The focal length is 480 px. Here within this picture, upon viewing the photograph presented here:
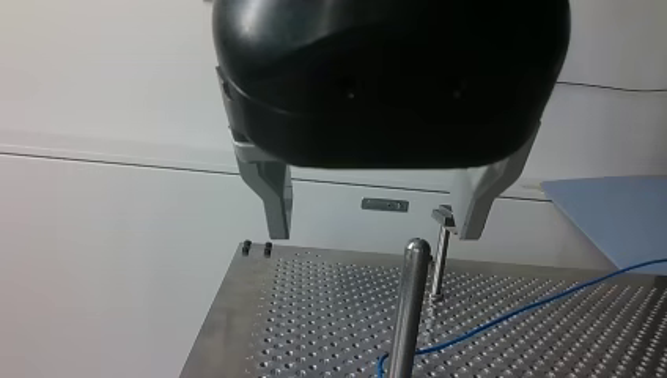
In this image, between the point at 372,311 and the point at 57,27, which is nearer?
the point at 372,311

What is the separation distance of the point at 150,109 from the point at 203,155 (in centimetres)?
15.8

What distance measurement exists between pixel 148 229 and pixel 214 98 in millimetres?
344

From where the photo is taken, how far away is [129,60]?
1092 mm

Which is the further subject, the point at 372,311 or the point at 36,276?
the point at 36,276

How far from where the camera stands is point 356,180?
115.2 cm

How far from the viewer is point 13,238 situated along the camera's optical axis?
3.670 ft

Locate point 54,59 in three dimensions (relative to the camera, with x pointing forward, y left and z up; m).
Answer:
(1.085, 0.644, 0.328)

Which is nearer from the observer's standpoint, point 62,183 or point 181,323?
point 62,183

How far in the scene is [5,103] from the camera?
1099mm

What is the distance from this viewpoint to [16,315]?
1.17m

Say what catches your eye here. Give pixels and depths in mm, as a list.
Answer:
- upright post [409, 307]: 218 mm

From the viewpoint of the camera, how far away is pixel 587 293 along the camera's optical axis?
2.109ft

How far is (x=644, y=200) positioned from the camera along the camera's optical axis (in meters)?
1.16

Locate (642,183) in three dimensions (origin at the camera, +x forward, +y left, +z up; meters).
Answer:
(1.249, -0.790, 0.053)

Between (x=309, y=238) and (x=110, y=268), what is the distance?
18.81 inches

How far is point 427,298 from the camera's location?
56.8 centimetres

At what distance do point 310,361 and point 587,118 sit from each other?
3.649ft
